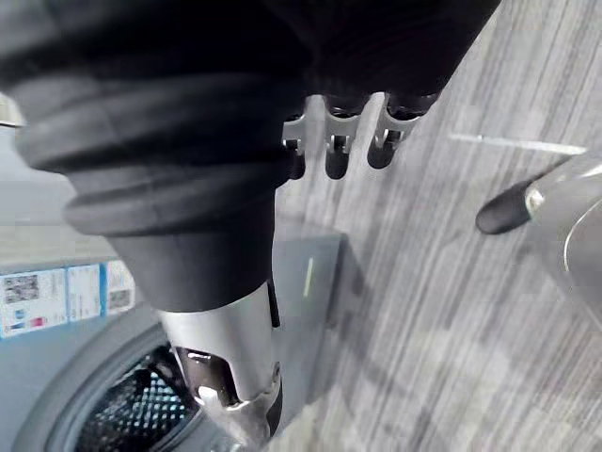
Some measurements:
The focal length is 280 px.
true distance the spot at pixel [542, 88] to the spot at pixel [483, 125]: 9 centimeters
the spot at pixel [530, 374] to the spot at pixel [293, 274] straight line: 47 centimeters
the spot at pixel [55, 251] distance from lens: 29 centimeters
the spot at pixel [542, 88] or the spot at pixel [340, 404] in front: The spot at pixel [542, 88]
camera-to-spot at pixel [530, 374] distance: 51 centimeters
